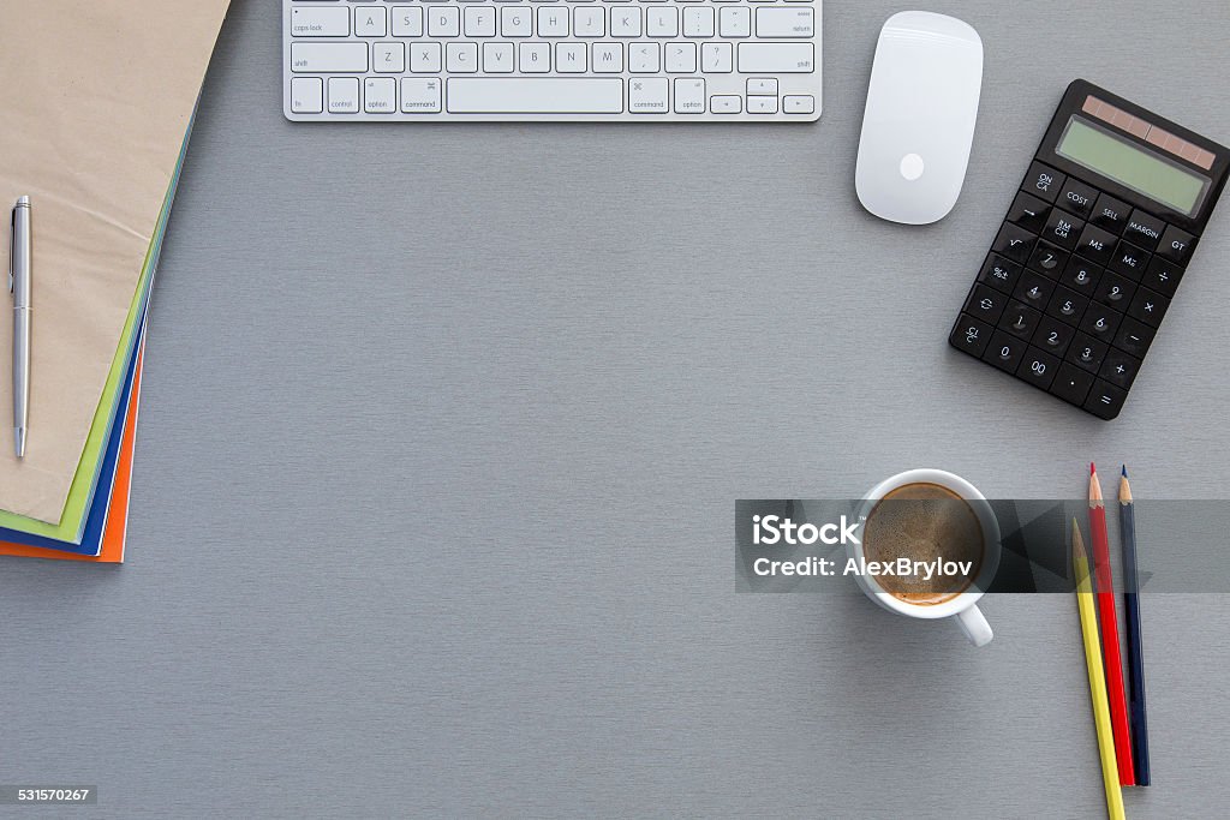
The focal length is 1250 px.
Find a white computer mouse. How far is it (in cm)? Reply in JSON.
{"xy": [919, 117], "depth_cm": 66.2}
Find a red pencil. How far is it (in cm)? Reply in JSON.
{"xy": [1109, 628], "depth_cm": 65.8}
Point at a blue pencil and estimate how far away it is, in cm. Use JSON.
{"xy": [1134, 634], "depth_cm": 65.8}
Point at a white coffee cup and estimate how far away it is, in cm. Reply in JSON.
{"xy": [979, 582], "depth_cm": 63.8}
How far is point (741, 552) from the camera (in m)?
0.662
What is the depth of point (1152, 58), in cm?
68.0
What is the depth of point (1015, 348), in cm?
66.2
